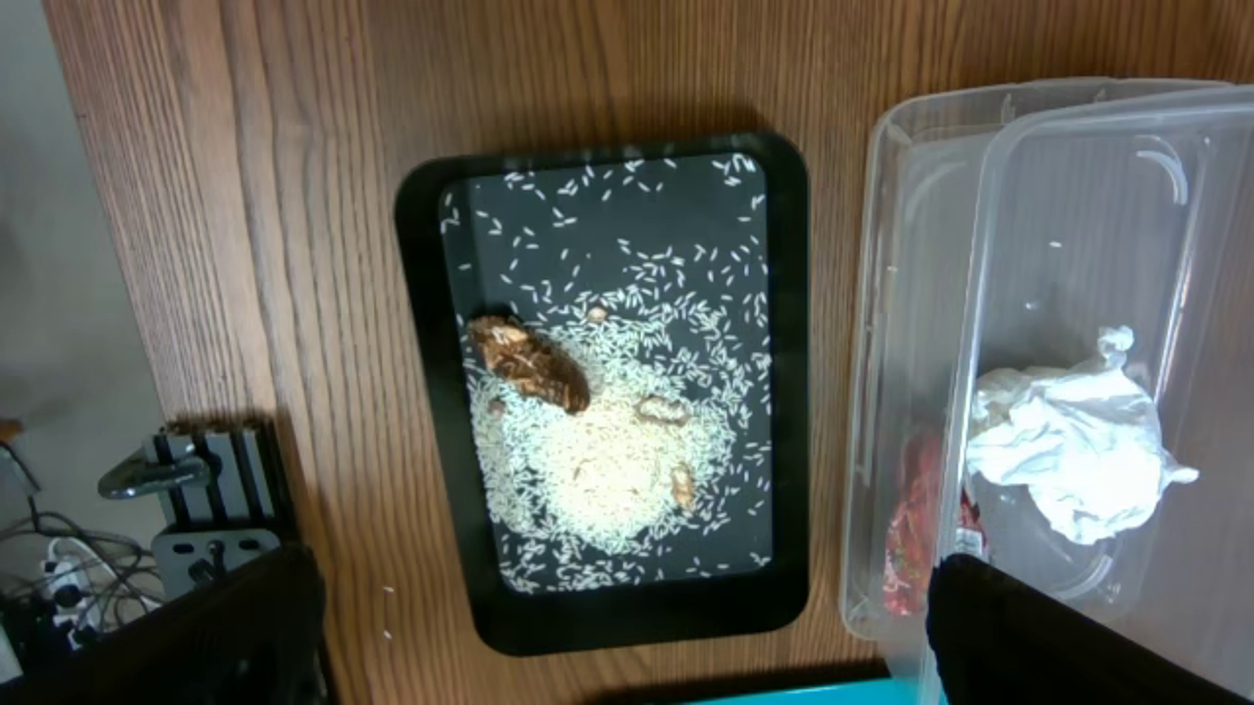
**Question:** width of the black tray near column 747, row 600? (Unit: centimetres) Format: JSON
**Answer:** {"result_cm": 20.6}

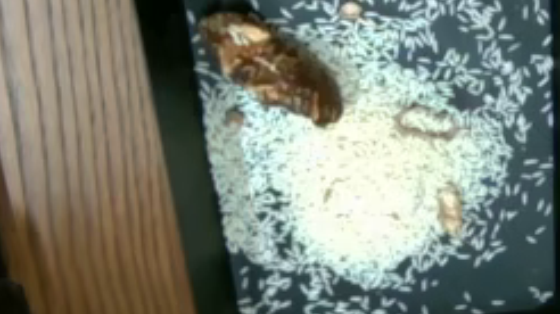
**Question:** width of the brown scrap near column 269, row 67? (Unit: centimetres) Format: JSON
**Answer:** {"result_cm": 2.7}

